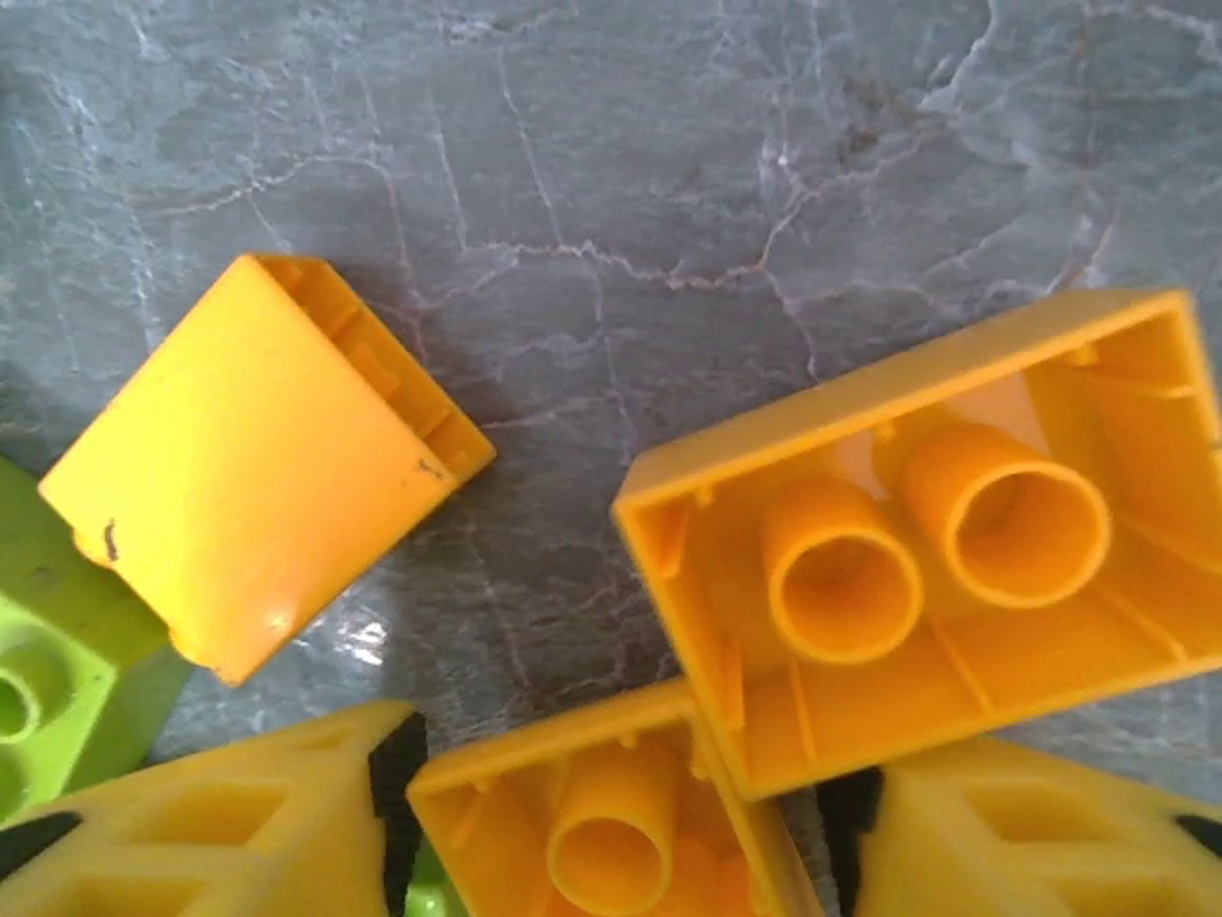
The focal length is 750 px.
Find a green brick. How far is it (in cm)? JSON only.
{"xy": [90, 669], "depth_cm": 8.2}
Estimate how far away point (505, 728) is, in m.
0.10
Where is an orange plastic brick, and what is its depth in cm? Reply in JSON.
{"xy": [281, 440], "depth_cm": 7.7}
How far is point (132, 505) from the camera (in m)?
0.08
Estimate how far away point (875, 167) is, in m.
0.08
